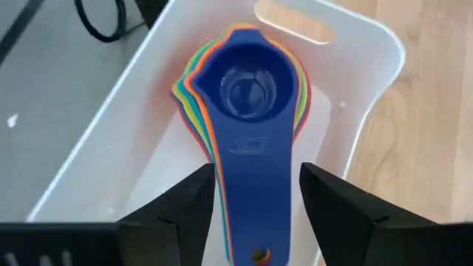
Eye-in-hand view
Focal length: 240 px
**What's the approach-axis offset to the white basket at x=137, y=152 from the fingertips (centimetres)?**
Close to 7.0 centimetres.

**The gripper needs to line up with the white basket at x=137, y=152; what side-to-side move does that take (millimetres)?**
Best guess: 88 millimetres to the left.

